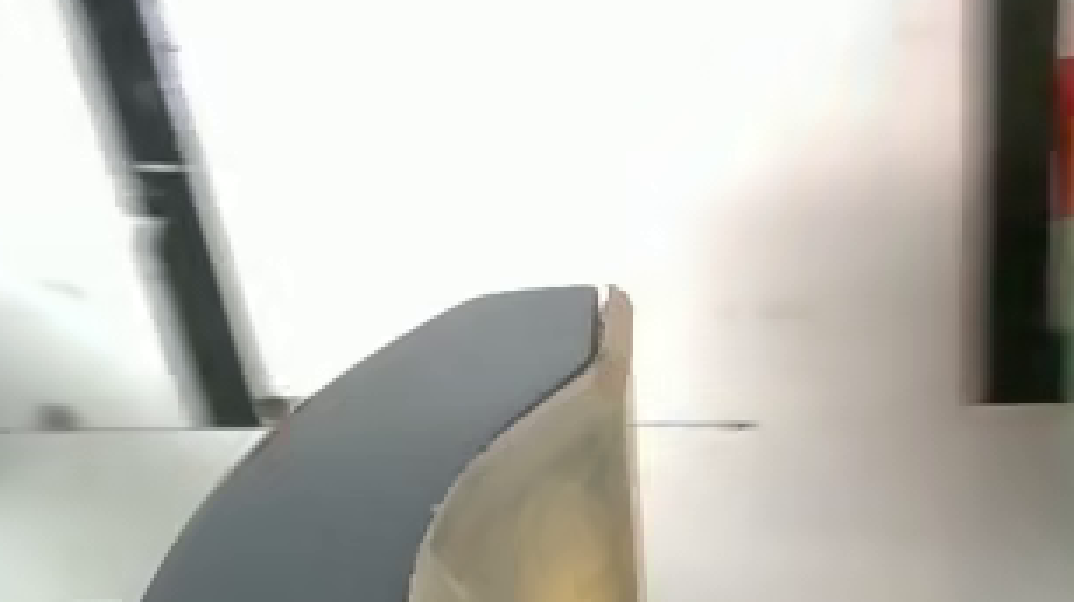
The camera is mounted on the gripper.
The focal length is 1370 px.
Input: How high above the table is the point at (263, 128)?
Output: 0.0 centimeters.
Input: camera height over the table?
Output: 27.6 centimeters.
